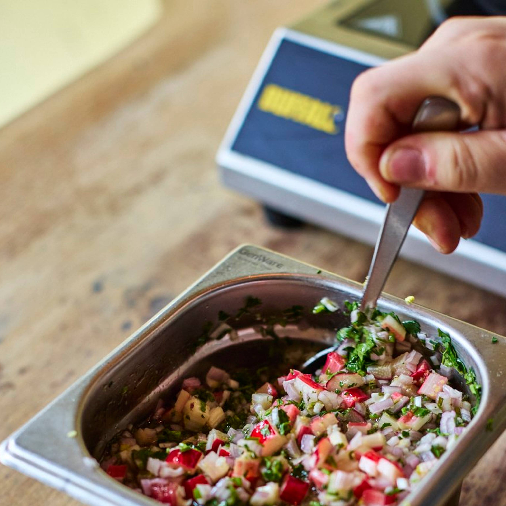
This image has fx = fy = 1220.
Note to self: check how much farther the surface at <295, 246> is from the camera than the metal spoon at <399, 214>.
9.9 inches
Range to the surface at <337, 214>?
29.5 inches
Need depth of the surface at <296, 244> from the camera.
31.3 inches
